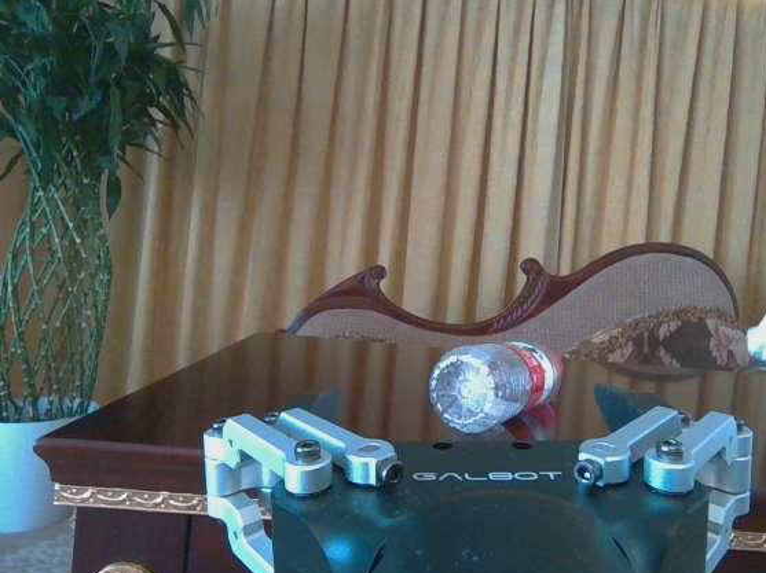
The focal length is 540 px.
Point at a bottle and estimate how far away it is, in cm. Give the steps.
Pixel: (482, 385)
Opposite edges: (493, 343), (498, 424)
Apparent span = √((498 - 493)² + (424 - 343)²) = 81 px
Physical span ≈ 6.1 cm
Distance from the camera = focal length · physical span / apparent span = 540 · 6.1 / 81 = 40.7 cm
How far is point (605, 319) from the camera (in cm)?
193.0
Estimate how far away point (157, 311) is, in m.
2.425
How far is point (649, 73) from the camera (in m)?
2.599
